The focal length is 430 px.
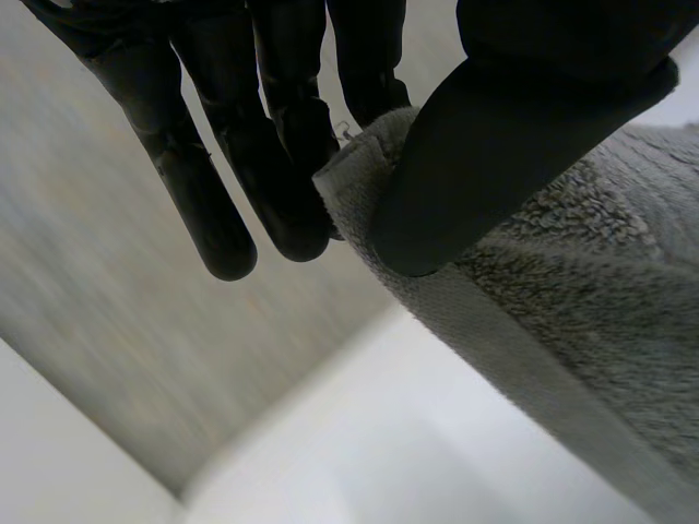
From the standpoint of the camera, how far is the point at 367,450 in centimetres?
43.1

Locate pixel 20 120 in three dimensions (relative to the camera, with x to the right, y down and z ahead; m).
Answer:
(-0.401, -0.176, 0.515)

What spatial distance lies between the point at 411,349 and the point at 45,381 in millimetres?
462

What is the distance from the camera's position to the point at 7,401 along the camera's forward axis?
18.11 inches

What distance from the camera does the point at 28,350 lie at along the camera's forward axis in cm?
54.4

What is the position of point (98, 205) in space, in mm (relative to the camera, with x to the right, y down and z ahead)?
(-324, -77, 549)

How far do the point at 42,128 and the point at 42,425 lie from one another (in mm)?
354

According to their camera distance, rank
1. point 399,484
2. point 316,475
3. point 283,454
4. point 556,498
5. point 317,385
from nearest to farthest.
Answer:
point 556,498 → point 399,484 → point 316,475 → point 283,454 → point 317,385

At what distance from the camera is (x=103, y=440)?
55.0cm

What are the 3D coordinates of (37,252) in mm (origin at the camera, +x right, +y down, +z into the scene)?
(-395, -16, 536)

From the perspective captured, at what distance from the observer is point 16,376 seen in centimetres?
49.9

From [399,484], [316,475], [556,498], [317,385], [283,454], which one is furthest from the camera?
[317,385]

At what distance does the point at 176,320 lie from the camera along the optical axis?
58.8cm

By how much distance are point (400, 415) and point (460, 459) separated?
0.338ft

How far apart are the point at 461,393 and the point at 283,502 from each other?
0.719 ft

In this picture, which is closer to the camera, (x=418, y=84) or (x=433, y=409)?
(x=433, y=409)

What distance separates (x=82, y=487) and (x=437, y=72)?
2.328 ft

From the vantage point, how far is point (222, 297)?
602 mm

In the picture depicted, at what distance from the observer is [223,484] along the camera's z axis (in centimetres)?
56.0

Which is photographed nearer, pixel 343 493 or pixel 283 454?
pixel 343 493

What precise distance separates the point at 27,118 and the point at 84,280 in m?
0.21

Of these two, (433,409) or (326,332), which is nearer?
(433,409)

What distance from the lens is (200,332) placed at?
1.964ft
